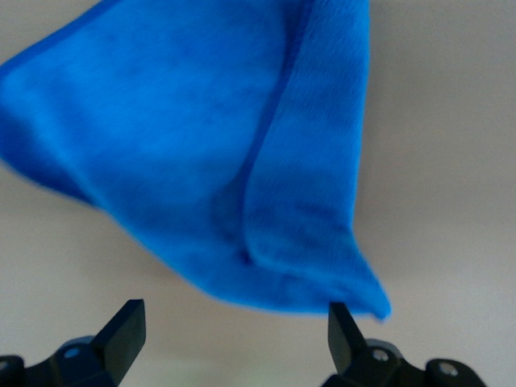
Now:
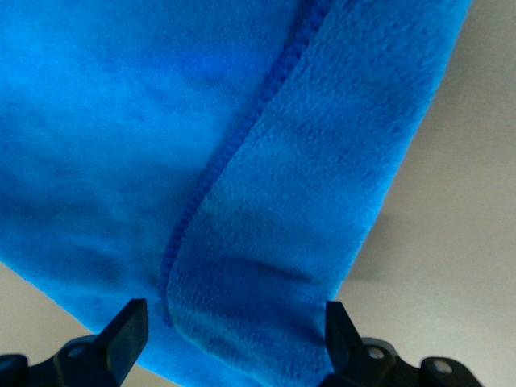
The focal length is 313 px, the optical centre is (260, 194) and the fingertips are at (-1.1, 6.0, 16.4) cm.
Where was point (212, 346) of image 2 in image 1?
[278, 256]
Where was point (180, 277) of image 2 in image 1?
[249, 216]
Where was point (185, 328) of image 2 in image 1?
[259, 248]
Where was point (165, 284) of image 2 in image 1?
[241, 224]
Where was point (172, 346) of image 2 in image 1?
[250, 278]
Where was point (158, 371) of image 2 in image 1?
[244, 300]
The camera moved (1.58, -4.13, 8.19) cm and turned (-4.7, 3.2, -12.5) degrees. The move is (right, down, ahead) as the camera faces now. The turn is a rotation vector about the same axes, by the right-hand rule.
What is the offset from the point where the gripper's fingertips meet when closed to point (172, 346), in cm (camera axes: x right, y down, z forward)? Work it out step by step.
Match in image 1: (250, 278)
Lens distortion: small
Corrected for the turn = (250, 278) rotated by (4.7, -3.2, 12.5) degrees = (218, 246)
Shift in y = 246 - 346 = -100 px
Pixels from centre = 246 - 194 = 52 px
Depth = (focal length * move down - pixels from centre * move ahead) / shift = (313 * (-4.13) - 52 * 8.19) / (-100) = (-1292.69 - 425.88) / (-100) = -1718.57 / (-100) = 17.2 cm
Right of the camera = (x - centre x) * depth / focal length = (172 - 260) * 17.2 / 313 = -4.8 cm
Down from the camera = (y - centre y) * depth / focal length = (346 - 194) * 17.2 / 313 = 8.4 cm
Offset = (right, down, depth) - fingertips = (-4.8, 8.4, 17.2) - (-1.1, 6.0, 16.4) = (-3.7, 2.4, 0.8) cm
Would closing now pinch that exact spot? no
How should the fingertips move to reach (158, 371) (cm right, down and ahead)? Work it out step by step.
Match in image 1: (244, 300)
Lens distortion: small
Corrected for the turn = (244, 300) rotated by (4.7, -3.2, 12.5) degrees = (208, 265)
Shift in y = 265 - 371 = -106 px
Pixels from centre = 265 - 194 = 71 px
Depth = (focal length * move down - pixels from centre * move ahead) / shift = (313 * (-4.13) - 71 * 8.19) / (-106) = (-1292.69 - 581.49) / (-106) = -1874.18 / (-106) = 17.7 cm
Right of the camera = (x - centre x) * depth / focal length = (158 - 260) * 17.7 / 313 = -5.8 cm
Down from the camera = (y - centre y) * depth / focal length = (371 - 194) * 17.7 / 313 = 10.0 cm
Offset = (right, down, depth) - fingertips = (-5.8, 10.0, 17.7) - (-1.1, 6.0, 16.4) = (-4.7, 4.0, 1.3) cm
Would closing now pinch that exact spot? no
